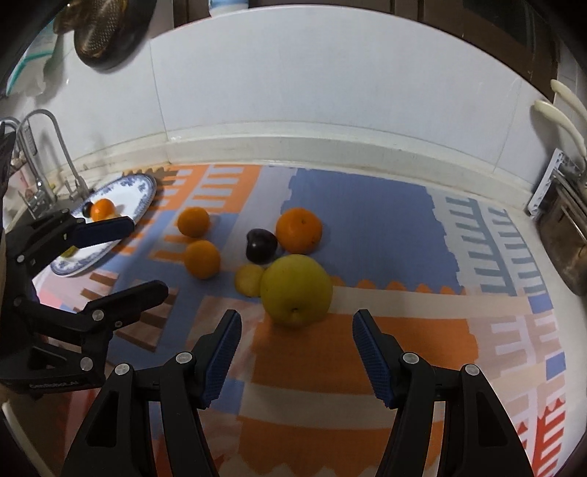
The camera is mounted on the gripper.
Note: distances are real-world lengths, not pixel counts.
Q: dist the spot at x=401, y=160 to the spot at x=440, y=313?
A: 231 millimetres.
Q: dist the small yellow fruit at x=247, y=280 to the big yellow citrus at x=296, y=290?
A: 45 millimetres.
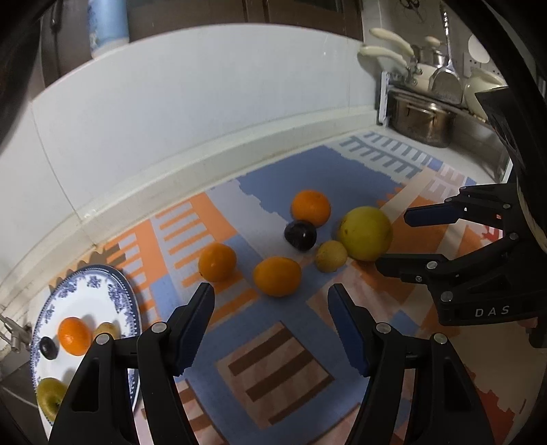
Q: dist the blue-rimmed plate at x=119, y=294 to the spot at x=187, y=352?
A: 147 millimetres.
Q: dist the spot at x=255, y=83 to the spot at x=374, y=236?
A: 288 millimetres.
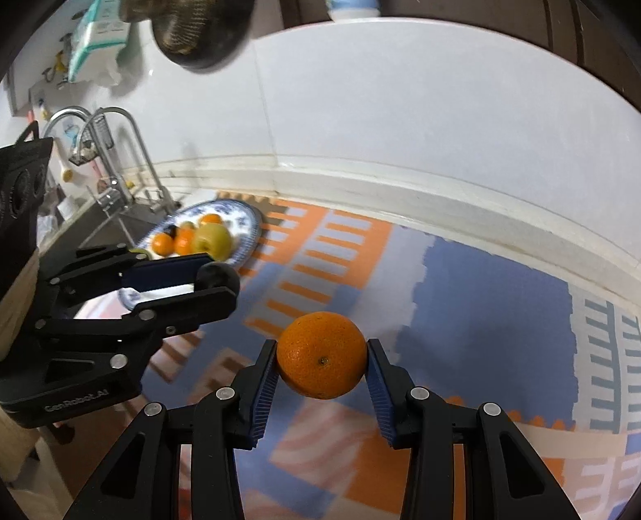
Q: dist the plate at x=252, y=219 to the spot at x=383, y=383?
A: 275 millimetres.
Q: dist the plum at x=218, y=275 to the spot at x=152, y=184?
A: 618 millimetres.
